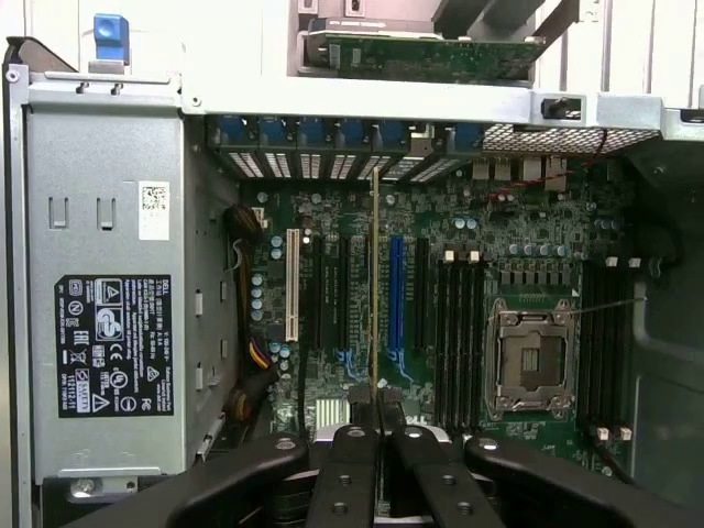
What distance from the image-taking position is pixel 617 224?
0.359m

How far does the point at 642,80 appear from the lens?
0.381 meters

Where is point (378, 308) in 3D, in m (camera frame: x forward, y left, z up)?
(0.349, -0.023, -0.032)

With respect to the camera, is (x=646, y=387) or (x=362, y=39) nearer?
(x=362, y=39)

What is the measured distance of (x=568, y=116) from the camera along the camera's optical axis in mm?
202

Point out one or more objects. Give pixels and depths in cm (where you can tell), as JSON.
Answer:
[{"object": "ram", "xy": [374, 276]}, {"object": "empty processor socket", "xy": [534, 358], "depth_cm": 36.0}, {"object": "motherboard", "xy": [329, 220], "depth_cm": 34.4}]

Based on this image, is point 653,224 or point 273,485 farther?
point 653,224

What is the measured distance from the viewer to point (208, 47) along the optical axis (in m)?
0.346

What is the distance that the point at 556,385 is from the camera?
36.2 cm

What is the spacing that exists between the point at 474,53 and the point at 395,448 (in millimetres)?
279

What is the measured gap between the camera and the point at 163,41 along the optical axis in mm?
216

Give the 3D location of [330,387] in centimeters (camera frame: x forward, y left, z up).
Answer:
(34.9, 1.6, -9.5)

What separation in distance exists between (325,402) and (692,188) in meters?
0.310

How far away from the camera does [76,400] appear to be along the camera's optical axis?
192mm

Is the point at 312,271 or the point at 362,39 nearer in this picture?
the point at 362,39

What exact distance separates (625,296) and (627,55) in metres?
0.213

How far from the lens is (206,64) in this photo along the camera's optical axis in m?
0.346

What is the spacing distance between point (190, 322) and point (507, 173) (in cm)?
25.9
